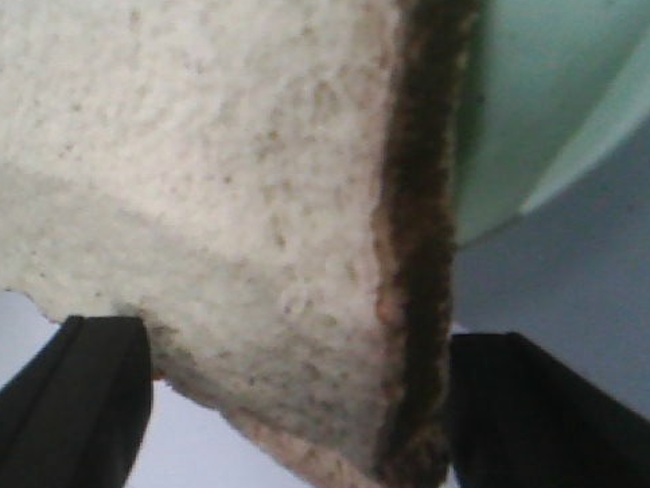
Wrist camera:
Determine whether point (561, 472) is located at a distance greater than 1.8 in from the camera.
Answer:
yes
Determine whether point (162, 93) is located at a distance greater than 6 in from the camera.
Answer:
no
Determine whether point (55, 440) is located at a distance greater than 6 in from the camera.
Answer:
no
